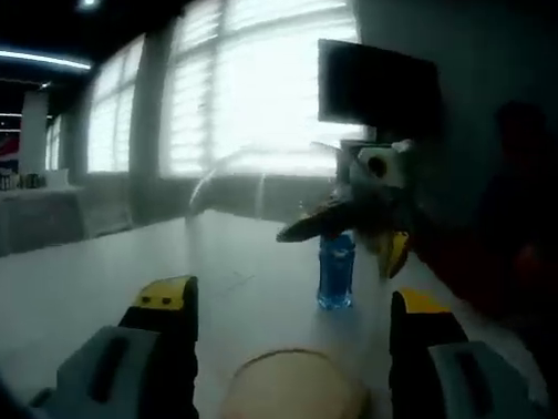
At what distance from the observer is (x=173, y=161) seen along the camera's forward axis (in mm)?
1865

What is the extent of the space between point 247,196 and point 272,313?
48.70 inches

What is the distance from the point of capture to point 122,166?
7.318 feet

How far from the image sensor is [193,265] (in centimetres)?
60.2

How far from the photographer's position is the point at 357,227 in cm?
28.9

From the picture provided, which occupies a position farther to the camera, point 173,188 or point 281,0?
point 173,188

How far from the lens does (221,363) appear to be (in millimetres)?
272

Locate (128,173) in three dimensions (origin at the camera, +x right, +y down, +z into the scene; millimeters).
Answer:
(-1652, -339, 2165)

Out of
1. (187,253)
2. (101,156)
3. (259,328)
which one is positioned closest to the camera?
(259,328)

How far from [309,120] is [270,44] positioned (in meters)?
0.670

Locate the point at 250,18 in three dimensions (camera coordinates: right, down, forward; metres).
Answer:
(-0.266, -1.493, 1.396)

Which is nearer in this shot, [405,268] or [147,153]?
[405,268]

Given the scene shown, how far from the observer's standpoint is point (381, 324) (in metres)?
0.344

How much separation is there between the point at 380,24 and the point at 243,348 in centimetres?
165.5

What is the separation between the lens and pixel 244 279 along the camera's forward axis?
0.539m

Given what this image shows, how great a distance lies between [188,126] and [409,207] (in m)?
1.885

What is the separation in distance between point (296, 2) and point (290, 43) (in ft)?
1.301

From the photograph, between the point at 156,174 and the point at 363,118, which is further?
the point at 156,174

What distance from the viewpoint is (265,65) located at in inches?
55.61

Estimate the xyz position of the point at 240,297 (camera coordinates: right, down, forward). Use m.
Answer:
(-0.081, 0.183, 0.459)

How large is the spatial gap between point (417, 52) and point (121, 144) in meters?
2.961

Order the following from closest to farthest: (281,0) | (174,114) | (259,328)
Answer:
(259,328) < (281,0) < (174,114)

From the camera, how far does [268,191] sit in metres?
1.525
